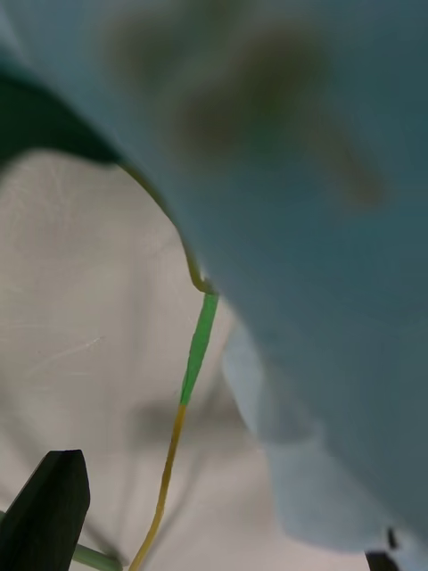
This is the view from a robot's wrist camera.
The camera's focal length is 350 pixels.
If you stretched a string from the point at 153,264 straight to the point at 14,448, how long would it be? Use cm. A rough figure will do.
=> That's roughly 9 centimetres.
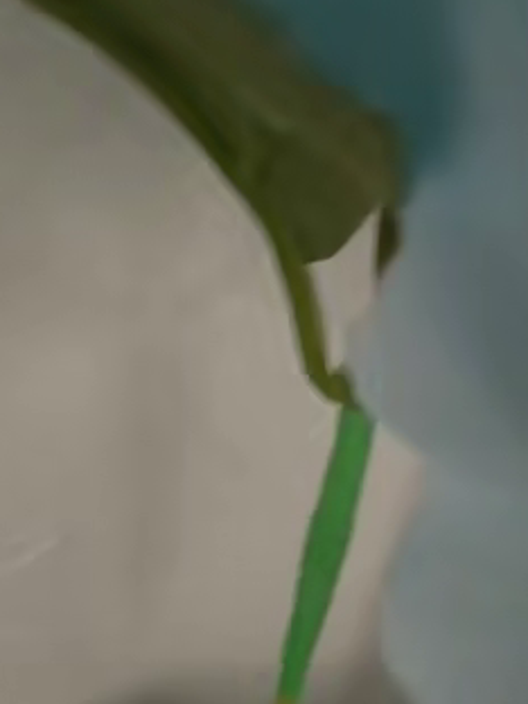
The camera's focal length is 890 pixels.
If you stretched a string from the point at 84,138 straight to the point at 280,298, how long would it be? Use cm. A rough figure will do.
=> That's roughly 3 centimetres.
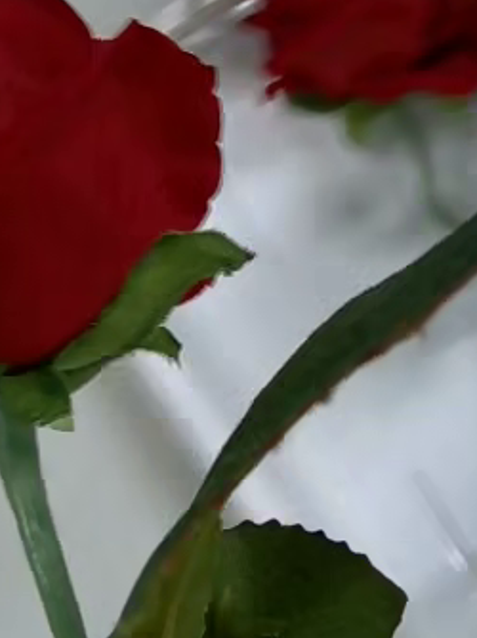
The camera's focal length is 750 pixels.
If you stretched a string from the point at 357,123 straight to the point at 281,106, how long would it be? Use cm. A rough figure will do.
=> That's roughly 3 centimetres.
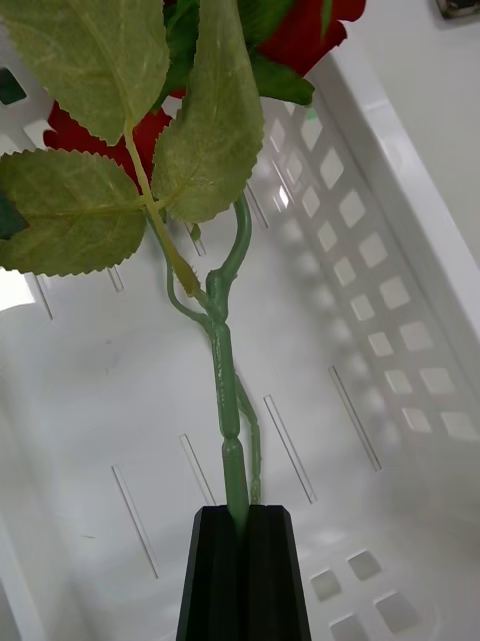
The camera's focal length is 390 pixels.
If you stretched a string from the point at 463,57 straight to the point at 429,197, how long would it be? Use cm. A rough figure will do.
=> That's roughly 22 centimetres.
